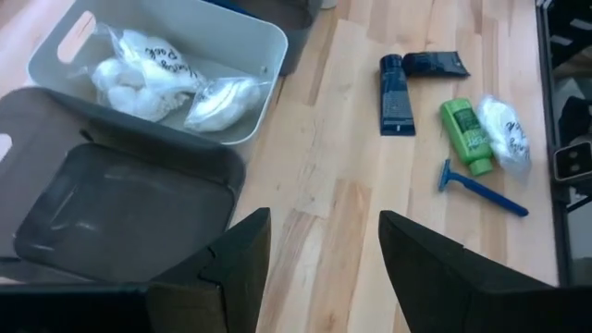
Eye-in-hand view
Guess the length of the small green PERT bottle.
Answer: About 3.8 inches
how far between the small green PERT bottle at [467, 134] and the white packet at [496, 114]
Answer: About 1.6 inches
distance camera the white packet at [496, 114]
Answer: About 13.8 inches
How far away does the small green PERT bottle sit from the point where this was shot?
Answer: About 14.0 inches
